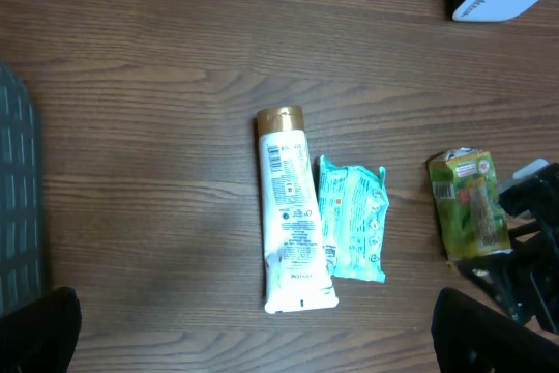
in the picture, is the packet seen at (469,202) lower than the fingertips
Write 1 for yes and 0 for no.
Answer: 0
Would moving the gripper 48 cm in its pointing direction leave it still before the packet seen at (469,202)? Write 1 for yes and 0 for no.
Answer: 0
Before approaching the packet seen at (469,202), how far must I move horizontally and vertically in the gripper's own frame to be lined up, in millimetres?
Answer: right 234 mm; down 99 mm
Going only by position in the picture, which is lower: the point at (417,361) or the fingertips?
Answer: the point at (417,361)
